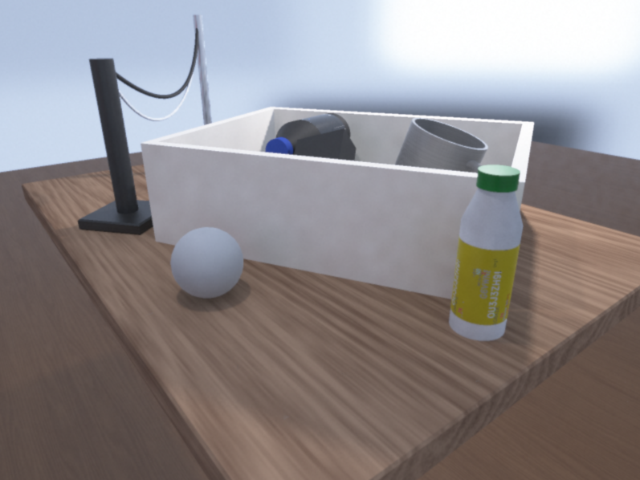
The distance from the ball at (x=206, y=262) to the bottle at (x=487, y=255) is 23.3 centimeters.
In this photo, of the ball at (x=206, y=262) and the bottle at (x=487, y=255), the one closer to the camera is the bottle.
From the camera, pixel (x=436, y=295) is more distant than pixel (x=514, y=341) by 6.7 centimeters.
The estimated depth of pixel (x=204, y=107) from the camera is 83.1 centimeters.
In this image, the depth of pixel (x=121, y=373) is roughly 166.4 centimeters.
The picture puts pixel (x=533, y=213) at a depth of 66.6 centimeters.
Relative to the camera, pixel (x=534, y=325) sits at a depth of 41.2 centimeters.
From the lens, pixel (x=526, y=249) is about 55.6 centimeters away.
